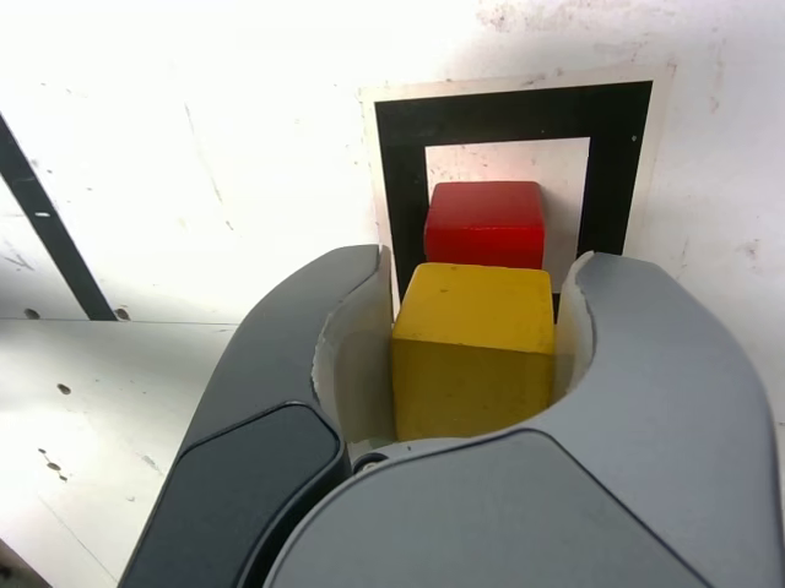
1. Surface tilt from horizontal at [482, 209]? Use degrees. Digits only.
89
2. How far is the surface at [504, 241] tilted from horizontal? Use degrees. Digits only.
8
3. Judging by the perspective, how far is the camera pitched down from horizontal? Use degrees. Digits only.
53
